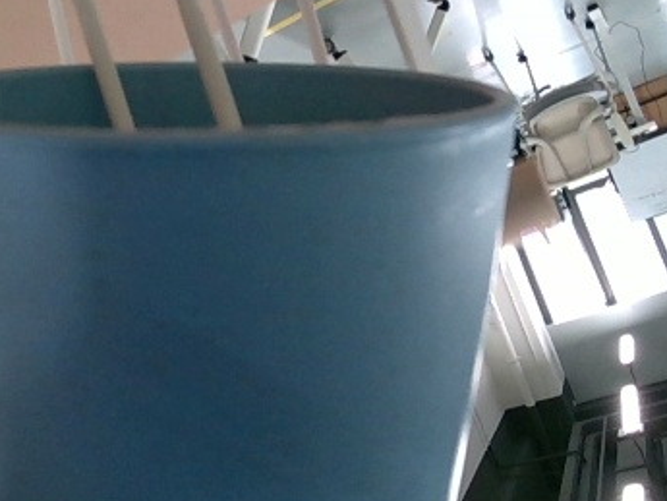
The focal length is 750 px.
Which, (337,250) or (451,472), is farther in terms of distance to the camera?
(451,472)

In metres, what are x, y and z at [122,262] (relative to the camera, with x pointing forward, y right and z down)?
(0.063, -0.018, 0.001)

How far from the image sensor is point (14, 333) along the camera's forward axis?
0.223 feet

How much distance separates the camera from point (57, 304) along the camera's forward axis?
0.065 metres

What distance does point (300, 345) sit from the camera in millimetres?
69

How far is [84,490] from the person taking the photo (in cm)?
7.4

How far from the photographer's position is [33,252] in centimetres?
6.3

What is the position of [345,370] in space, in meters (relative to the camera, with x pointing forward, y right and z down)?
(0.072, 0.001, 0.011)

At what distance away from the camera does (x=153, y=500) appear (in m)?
0.074

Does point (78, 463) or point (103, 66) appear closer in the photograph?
point (78, 463)

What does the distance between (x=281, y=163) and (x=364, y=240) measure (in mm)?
11

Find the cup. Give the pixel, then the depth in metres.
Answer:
[196,366], 0.068 metres

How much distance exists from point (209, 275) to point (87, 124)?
0.197 ft

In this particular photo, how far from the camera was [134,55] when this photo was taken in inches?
17.42

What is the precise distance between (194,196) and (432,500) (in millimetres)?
50

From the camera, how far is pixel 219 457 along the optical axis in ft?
0.238

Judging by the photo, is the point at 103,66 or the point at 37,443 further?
the point at 103,66
